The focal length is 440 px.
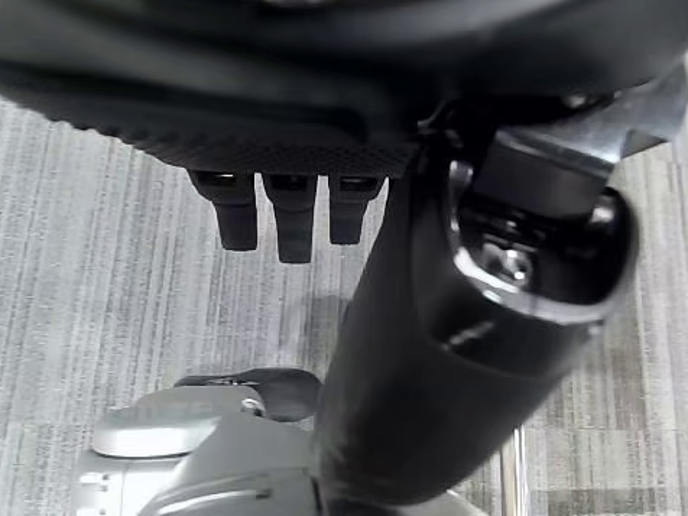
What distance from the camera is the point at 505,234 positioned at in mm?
63

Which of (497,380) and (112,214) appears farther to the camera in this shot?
(112,214)

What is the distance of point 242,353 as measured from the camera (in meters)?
0.555

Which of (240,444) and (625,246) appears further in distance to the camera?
(240,444)

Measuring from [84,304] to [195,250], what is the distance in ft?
0.464

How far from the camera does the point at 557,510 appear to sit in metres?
0.592

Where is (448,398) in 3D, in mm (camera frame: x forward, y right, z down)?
(67, 16, 21)

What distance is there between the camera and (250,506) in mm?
102

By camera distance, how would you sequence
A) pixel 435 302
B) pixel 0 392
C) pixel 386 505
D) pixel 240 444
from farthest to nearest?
pixel 0 392
pixel 240 444
pixel 386 505
pixel 435 302

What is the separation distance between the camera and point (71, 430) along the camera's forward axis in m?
0.505

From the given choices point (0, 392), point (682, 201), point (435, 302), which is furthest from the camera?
point (682, 201)

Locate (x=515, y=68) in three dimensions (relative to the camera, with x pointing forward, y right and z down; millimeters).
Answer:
(52, 20, -23)

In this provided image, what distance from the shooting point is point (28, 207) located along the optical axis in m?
0.535

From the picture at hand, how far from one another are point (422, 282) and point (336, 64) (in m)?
0.031

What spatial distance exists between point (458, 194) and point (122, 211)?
0.576 meters

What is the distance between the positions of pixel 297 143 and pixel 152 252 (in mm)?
536

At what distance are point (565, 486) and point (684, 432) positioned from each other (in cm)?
19.9

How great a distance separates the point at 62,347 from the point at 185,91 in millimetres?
570

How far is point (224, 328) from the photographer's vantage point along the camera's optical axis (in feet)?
1.822

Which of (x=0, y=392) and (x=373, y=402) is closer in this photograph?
(x=373, y=402)

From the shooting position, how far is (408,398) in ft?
0.233

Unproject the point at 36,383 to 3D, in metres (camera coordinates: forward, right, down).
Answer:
(0.506, -0.352, 0.144)

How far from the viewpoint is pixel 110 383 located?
0.521 meters
